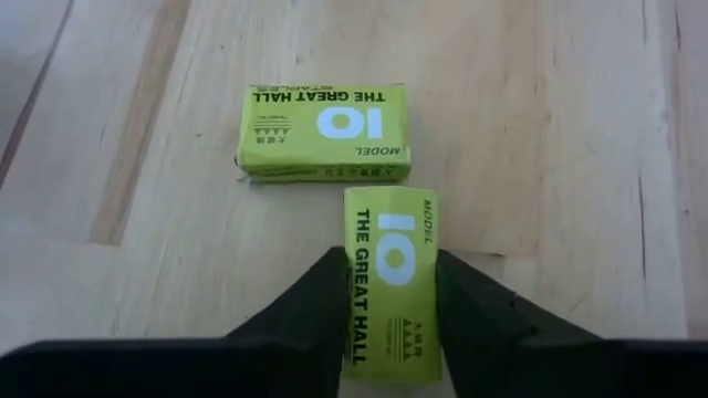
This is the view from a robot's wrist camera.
[request] Could you estimate how far the green box at (323, 132) is from the camera? Answer in inches. Reply in plain English.
[reply] 3.9 inches.
[request] How wide do my fingers need to spread to hold the green box at (323, 132)? Answer in inches. Reply in plain English.
[reply] Something like 1.1 inches.
[request] Determine the length of the green box at (323, 132). Answer in inches. Reply in plain English.
[reply] About 1.8 inches.
